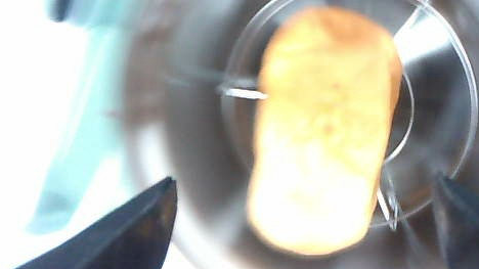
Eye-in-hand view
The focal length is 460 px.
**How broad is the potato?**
0.047 meters

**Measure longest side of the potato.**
0.092 meters

